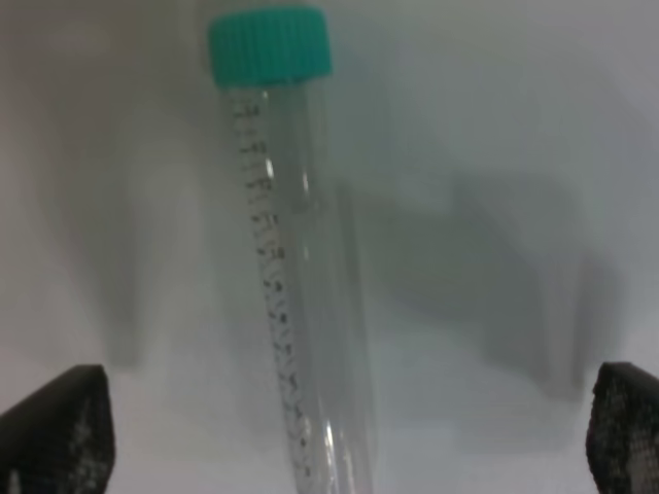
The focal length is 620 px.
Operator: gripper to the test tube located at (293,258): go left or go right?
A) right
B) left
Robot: B)
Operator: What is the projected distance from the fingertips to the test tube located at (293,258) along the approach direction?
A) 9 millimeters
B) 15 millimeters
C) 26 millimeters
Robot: C)
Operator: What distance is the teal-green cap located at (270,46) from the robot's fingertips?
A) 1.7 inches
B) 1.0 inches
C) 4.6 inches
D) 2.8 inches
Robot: D)
